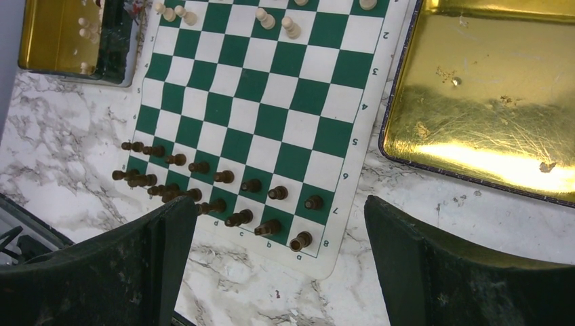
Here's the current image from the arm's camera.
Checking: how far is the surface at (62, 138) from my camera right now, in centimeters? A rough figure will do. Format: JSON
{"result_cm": 47}
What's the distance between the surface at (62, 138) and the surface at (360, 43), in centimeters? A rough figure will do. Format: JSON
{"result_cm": 48}
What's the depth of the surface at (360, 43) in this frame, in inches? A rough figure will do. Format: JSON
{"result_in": 12}
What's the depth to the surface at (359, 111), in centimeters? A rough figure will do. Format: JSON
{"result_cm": 30}
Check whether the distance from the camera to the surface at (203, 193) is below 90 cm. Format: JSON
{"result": true}
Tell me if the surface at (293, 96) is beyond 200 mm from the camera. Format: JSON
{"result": true}
